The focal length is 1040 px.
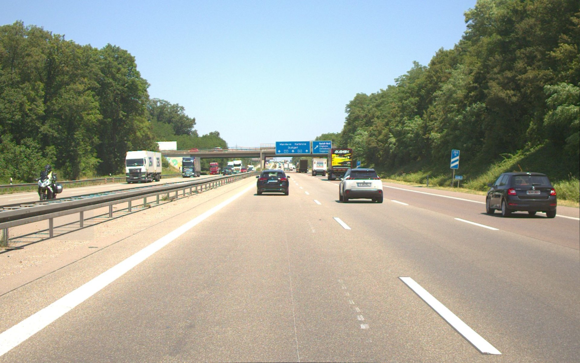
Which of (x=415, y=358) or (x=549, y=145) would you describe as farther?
(x=549, y=145)

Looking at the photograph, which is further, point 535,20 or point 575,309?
point 535,20

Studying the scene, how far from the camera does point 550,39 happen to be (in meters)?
67.3

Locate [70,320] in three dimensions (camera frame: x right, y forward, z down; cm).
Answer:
(-215, 1025, 140)

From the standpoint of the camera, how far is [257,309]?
11.2m

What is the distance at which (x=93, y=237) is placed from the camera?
22.0m

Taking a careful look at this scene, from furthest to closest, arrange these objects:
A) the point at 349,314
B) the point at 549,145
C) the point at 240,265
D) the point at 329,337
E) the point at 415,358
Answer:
1. the point at 549,145
2. the point at 240,265
3. the point at 349,314
4. the point at 329,337
5. the point at 415,358

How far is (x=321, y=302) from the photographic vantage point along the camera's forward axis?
38.5ft

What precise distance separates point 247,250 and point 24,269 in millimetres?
4924

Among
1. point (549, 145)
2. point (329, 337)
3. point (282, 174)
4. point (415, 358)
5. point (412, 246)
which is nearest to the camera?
point (415, 358)

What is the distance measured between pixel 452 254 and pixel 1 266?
779 centimetres

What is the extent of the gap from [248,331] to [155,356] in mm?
1536

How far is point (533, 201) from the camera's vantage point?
31312mm

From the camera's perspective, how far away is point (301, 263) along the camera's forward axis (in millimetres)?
16514

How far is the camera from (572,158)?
6414cm

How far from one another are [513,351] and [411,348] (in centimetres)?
85

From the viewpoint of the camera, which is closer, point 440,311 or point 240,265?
point 440,311

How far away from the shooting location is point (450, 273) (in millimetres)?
15308

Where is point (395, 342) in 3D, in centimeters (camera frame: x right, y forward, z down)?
(95, 914, 145)

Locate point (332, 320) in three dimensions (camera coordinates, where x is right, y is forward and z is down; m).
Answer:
(0.46, 10.52, 1.44)

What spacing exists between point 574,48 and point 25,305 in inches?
2163

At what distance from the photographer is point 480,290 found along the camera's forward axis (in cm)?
1326

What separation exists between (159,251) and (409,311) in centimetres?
828
